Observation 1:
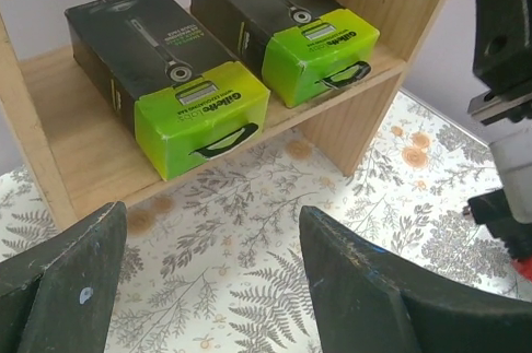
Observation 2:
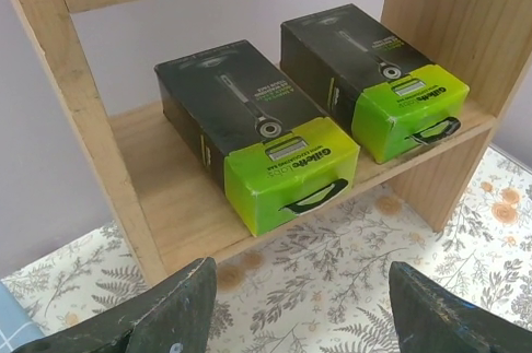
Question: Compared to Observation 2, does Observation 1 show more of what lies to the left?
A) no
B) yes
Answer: A

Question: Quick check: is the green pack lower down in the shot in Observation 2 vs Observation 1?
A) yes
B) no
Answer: A

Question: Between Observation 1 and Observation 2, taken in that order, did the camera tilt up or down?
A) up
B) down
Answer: A

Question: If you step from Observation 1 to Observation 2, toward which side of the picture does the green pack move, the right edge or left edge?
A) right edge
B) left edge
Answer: A

